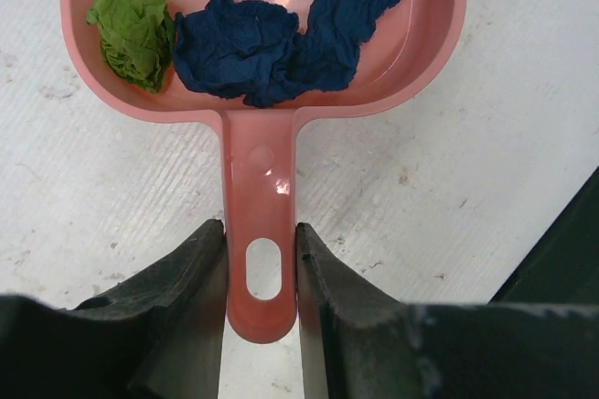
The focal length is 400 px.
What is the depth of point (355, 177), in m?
0.248
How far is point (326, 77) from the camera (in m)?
0.142
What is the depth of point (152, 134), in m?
0.243
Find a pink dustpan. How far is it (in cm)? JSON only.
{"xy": [409, 48], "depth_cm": 14.6}
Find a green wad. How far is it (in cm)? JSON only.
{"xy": [129, 15], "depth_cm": 13.9}
